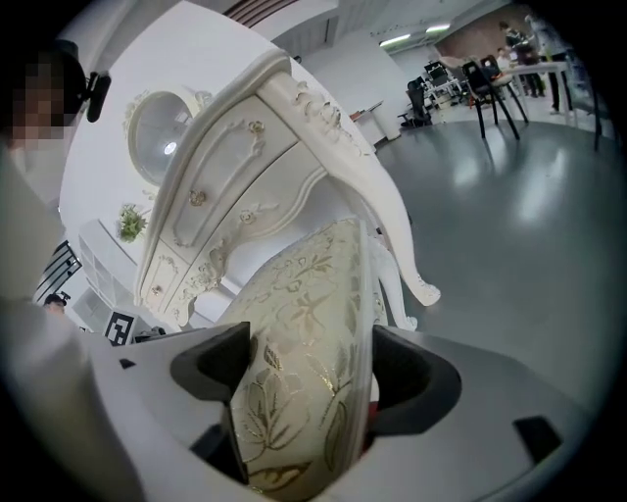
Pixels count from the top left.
Of pixel 436,204 and pixel 402,159, the camera is farther from pixel 402,159.
Pixel 402,144 lies at a distance from pixel 417,232 of about 2038 millimetres.
When pixel 402,144 and pixel 417,232 are compared by camera distance, the farther is pixel 402,144.
Along the optical axis, pixel 390,161 is offset behind pixel 416,250 by 967 millimetres.
From where the picture was taken, pixel 312,210 is about 702 millimetres away.
The distance separating pixel 436,204 and pixel 402,159 is roughly 1123 millimetres.
